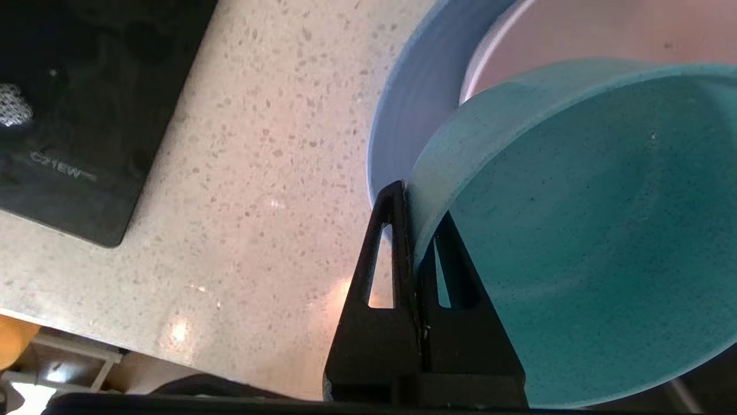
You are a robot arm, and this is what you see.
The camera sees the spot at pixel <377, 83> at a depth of 7.3 in.
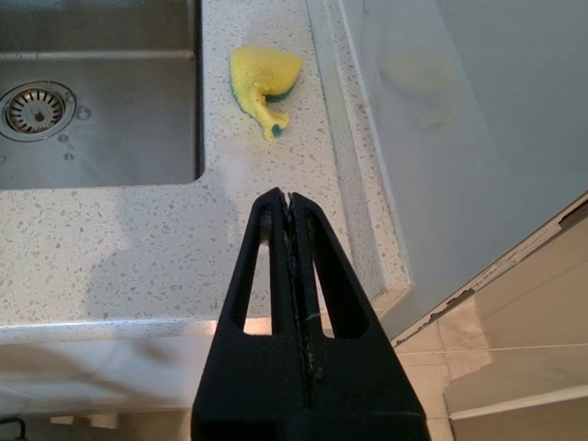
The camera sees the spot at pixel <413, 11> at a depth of 9.8 in.
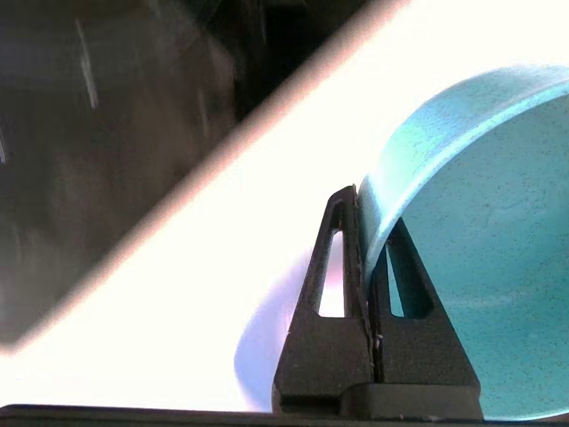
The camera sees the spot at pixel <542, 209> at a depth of 5.8 in.
